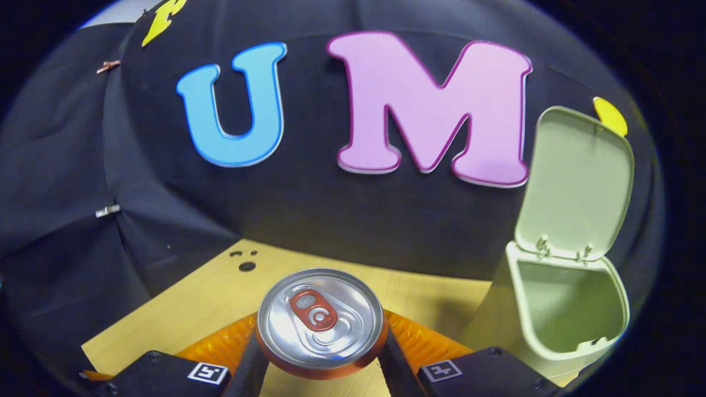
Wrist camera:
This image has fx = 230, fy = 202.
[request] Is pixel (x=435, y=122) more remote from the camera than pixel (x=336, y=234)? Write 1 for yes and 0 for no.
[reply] 0
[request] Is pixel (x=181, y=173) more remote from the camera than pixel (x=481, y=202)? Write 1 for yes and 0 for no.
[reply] 1
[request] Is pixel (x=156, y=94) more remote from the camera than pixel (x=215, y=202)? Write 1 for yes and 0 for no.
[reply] 0
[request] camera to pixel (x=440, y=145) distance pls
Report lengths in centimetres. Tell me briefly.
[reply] The camera is 36.7 centimetres from pixel (x=440, y=145).
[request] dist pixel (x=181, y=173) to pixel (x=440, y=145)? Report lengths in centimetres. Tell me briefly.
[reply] My estimate is 63.4 centimetres.
